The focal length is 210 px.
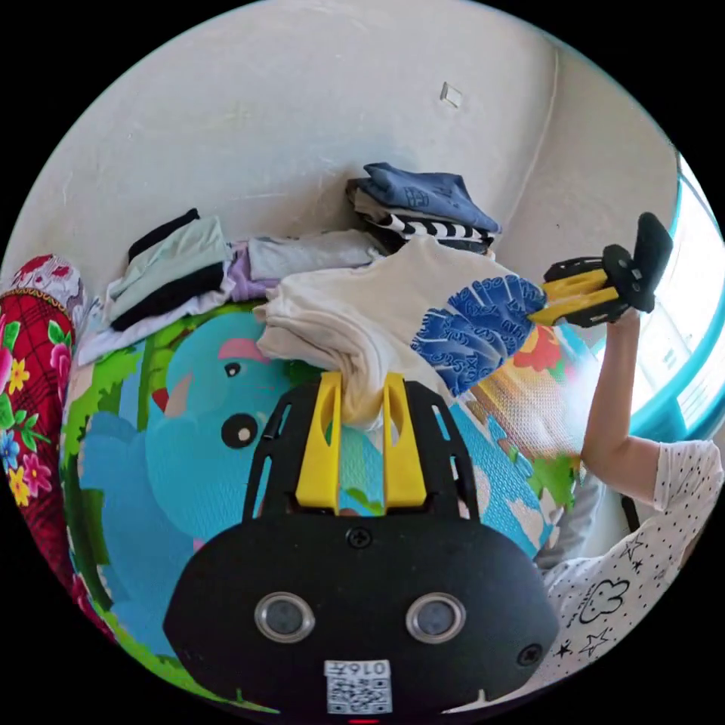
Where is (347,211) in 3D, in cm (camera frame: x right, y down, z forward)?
(-7.8, -68.7, 77.6)

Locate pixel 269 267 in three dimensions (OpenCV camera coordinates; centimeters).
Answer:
(-24.3, -25.9, 47.2)

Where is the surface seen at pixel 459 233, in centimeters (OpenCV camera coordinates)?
(31.8, -46.0, 59.4)

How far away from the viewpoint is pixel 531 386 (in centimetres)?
39.8

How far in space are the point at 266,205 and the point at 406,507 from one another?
911 mm

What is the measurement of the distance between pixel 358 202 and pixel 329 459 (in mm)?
794

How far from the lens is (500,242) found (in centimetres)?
150.3

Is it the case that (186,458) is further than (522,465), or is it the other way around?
(522,465)

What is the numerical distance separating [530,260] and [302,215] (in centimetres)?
183.8

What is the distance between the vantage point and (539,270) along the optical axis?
1336 mm

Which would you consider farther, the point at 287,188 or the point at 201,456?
the point at 287,188

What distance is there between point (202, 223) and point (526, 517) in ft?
3.401

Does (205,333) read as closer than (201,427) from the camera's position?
No

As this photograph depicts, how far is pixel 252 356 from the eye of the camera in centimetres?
35.5

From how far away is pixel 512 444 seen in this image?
313 millimetres

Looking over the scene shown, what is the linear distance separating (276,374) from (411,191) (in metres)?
0.615

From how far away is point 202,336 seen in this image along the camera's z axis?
1.180 ft

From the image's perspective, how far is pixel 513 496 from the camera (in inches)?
10.12

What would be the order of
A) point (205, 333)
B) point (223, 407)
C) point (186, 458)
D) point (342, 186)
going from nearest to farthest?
point (186, 458) < point (223, 407) < point (205, 333) < point (342, 186)

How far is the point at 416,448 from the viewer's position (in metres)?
0.077

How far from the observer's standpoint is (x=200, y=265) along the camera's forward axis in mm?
376

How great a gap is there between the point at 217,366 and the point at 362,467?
301mm

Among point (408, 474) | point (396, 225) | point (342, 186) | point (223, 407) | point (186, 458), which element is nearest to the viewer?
point (408, 474)
